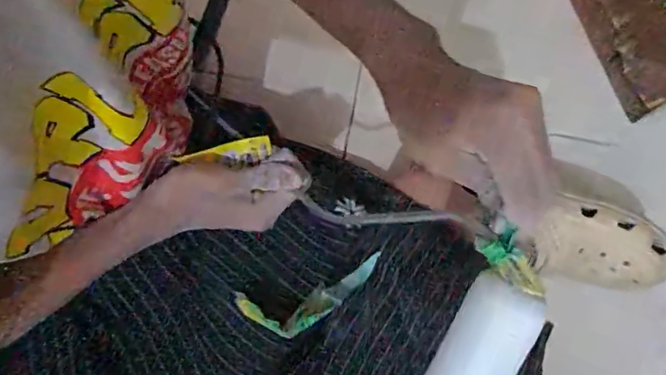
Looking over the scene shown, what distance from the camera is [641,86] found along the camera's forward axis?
54.5 centimetres

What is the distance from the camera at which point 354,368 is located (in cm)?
43.8

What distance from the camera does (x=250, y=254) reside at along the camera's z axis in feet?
1.506

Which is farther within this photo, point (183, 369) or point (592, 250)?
point (592, 250)

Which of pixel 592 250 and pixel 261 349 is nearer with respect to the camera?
pixel 261 349

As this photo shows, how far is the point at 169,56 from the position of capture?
379 mm

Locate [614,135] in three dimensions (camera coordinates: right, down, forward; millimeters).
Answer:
(362, -67, 663)

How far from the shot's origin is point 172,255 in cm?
44.2

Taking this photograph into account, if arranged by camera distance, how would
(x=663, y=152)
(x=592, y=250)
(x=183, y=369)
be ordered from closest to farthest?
(x=183, y=369) → (x=592, y=250) → (x=663, y=152)

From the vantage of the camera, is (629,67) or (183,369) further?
(629,67)

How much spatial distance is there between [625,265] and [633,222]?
41 millimetres

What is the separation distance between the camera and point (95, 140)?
347 mm

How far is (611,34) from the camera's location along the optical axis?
54.0 cm

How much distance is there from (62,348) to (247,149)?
224 mm

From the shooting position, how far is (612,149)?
2.175 feet

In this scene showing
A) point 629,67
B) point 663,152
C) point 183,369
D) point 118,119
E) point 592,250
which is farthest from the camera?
point 663,152

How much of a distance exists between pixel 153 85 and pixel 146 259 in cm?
14.6

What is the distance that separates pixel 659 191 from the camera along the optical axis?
624 mm

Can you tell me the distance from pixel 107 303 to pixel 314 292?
6.85 inches

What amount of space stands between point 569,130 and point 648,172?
109 millimetres

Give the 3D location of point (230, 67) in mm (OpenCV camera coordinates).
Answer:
(-118, -138, 592)

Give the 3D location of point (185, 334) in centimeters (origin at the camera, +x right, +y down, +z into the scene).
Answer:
(-12.5, 12.5, 43.7)

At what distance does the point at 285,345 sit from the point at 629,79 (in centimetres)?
45.4
